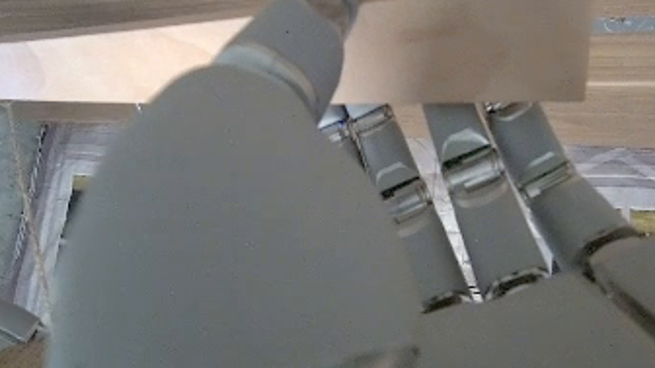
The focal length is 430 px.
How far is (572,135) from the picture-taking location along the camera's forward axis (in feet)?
1.805

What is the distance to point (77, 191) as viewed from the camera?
0.918m

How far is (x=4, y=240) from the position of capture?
98.0cm

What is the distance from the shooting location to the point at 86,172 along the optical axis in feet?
3.014

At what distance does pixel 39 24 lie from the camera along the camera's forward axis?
0.556 meters

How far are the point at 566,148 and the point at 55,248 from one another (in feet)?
3.099

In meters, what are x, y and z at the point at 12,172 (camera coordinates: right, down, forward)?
(-0.671, -0.020, 0.993)

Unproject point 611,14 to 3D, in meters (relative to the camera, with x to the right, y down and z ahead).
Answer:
(0.229, -0.125, 0.338)

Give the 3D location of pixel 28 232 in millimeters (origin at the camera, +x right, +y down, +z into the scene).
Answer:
(-620, 96, 957)

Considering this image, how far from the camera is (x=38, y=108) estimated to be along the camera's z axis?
0.899 metres

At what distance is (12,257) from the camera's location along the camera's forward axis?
96.0 centimetres

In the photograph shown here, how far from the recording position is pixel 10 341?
1.082 feet

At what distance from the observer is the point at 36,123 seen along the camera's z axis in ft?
3.296
